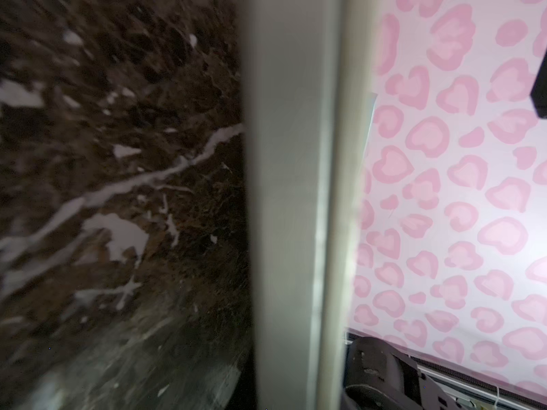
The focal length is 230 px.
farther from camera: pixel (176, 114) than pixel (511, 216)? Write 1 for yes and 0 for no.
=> 0
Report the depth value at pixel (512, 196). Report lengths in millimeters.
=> approximately 386mm
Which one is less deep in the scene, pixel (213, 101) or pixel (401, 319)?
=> pixel (213, 101)
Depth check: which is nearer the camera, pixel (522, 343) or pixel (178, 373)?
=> pixel (178, 373)
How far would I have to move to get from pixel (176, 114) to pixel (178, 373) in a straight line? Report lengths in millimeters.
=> approximately 137mm
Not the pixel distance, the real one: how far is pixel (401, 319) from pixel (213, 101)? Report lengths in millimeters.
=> approximately 627mm
